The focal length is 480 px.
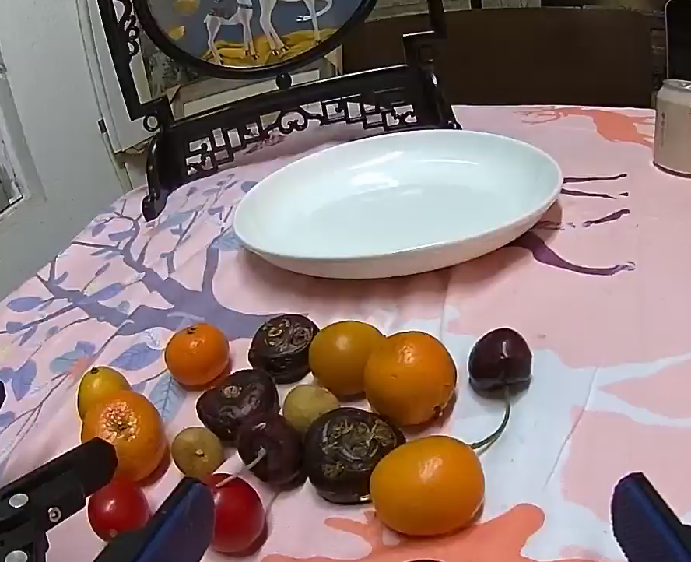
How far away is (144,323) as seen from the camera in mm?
329

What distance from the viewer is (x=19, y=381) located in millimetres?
322

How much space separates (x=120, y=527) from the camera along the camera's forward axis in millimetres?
168

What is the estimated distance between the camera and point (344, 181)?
460 mm

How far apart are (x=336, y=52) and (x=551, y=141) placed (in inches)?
36.60

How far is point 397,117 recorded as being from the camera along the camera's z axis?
59.4 centimetres

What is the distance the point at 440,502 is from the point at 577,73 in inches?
47.45

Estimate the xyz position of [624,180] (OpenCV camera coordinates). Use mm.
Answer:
(249, -100, 379)

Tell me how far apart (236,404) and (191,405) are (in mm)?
50

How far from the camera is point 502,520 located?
0.506 feet

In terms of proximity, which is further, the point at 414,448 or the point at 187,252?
the point at 187,252

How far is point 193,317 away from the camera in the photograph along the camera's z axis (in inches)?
12.92

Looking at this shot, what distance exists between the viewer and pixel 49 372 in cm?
32.1

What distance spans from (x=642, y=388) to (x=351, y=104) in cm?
49.9

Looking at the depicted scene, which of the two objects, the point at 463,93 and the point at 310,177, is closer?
the point at 310,177

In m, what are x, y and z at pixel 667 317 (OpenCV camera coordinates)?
(0.177, 0.016, 0.222)

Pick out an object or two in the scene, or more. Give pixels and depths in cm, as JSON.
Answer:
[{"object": "can", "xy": [685, 128], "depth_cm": 35.2}]
